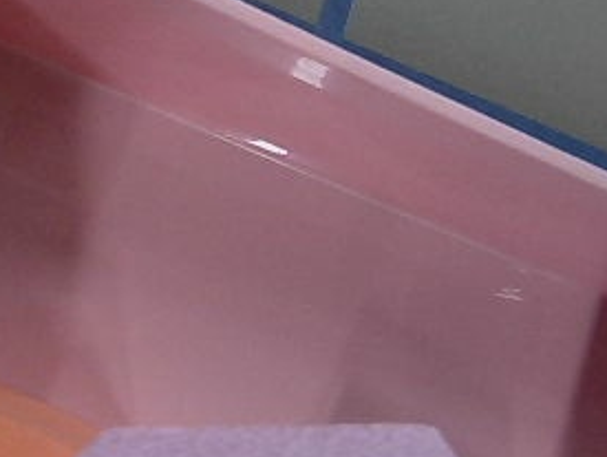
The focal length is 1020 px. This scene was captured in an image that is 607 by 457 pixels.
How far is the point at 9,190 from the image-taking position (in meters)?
0.292

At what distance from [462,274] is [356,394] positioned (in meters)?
0.055

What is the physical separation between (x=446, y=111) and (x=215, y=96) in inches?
2.88

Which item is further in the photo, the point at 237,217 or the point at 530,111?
the point at 530,111

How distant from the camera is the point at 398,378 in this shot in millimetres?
349

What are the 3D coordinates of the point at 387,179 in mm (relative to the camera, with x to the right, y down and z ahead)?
(25, -15, 313)

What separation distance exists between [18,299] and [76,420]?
0.039 meters

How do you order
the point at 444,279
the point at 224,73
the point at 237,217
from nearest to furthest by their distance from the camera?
1. the point at 224,73
2. the point at 237,217
3. the point at 444,279

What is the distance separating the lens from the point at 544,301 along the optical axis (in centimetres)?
37.1

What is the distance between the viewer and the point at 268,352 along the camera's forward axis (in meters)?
0.329

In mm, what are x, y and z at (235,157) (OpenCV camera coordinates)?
(-21, -22, 321)

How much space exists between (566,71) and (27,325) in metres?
0.209

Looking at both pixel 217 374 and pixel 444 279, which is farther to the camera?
pixel 444 279

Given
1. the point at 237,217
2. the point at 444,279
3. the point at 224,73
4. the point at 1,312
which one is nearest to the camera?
the point at 224,73

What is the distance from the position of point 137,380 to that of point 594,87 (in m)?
0.196

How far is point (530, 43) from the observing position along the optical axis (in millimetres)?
369

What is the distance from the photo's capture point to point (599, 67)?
0.382m

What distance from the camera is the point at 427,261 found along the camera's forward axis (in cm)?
35.1

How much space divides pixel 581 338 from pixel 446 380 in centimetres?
5.5

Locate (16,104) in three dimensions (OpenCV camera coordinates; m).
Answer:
(-0.084, -0.036, 0.291)

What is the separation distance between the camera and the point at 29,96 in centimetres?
29.3

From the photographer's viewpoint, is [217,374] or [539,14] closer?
[217,374]

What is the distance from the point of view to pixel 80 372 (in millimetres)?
304
